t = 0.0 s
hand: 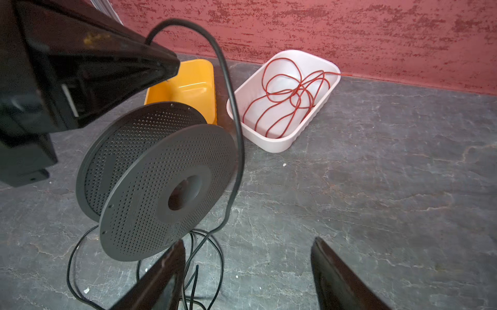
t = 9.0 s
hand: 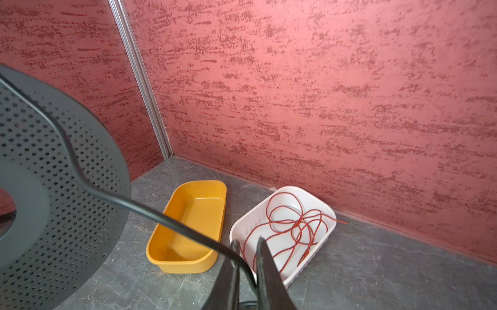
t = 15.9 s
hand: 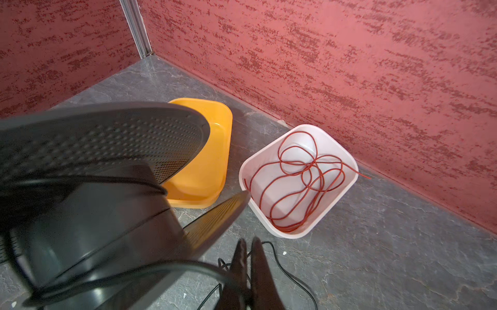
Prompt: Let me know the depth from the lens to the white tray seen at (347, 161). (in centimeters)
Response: 38.7

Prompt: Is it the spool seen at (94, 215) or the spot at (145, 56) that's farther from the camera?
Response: spot at (145, 56)

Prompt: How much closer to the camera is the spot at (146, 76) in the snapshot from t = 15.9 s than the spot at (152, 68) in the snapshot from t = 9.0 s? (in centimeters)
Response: 11.5

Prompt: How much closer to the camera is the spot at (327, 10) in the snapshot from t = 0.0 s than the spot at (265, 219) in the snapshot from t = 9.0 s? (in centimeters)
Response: 10.6

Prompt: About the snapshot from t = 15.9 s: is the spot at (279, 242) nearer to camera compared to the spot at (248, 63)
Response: yes

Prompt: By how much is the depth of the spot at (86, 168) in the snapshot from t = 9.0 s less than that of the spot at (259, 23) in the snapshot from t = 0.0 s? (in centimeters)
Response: 30.9

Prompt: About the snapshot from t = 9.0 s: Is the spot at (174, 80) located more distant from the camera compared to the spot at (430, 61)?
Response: yes

